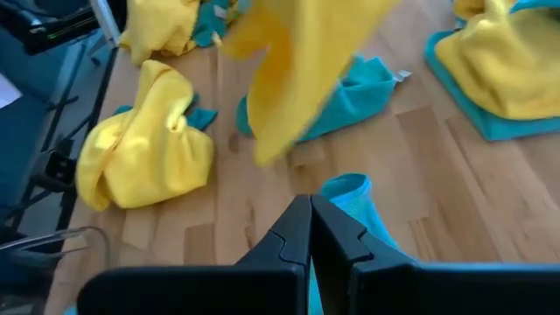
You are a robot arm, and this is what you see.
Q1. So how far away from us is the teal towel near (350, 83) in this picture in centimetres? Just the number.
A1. 33.4

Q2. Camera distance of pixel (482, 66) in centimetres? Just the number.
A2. 26.5

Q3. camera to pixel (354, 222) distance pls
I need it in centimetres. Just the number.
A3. 8.1

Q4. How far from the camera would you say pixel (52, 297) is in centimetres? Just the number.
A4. 33.6

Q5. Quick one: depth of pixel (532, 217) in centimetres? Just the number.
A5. 23.6

